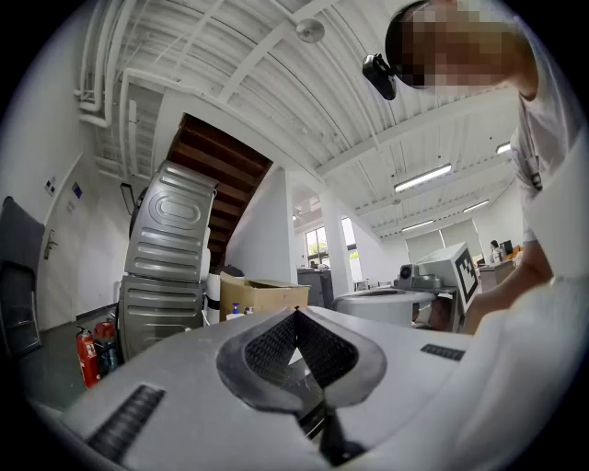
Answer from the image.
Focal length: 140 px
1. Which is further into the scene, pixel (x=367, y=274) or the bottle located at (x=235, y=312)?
Pixel (x=367, y=274)
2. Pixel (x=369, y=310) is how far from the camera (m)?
0.112 metres
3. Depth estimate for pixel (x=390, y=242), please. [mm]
5693 millimetres
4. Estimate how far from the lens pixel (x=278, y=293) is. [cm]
89.0 centimetres
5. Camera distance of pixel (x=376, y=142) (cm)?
148.8 centimetres
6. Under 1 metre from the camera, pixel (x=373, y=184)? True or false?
False
